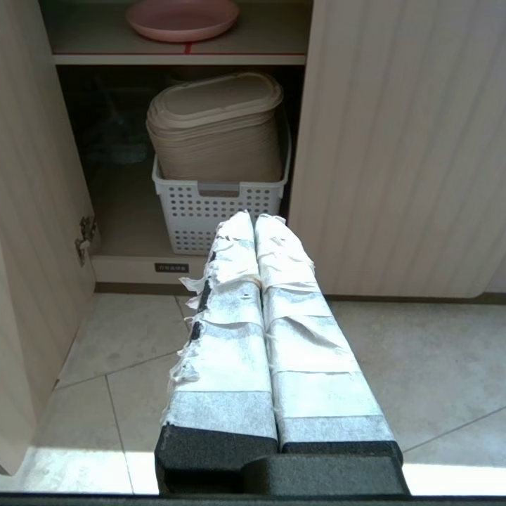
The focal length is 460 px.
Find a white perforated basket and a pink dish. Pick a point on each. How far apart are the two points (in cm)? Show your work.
White perforated basket: pixel (217, 203), depth ≈ 86.9 cm
Pink dish: pixel (183, 20), depth ≈ 81.0 cm
Offset across the image ≈ 32.7 cm
Depth offset = 86.9 − 81.0 = 5.9 cm
Straight-line distance = √(offset across the image² + depth offset²) = √(32.7² + 5.9²) = 33.2 cm
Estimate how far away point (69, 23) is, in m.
0.81
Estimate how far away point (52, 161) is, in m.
0.72
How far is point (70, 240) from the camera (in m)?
0.81
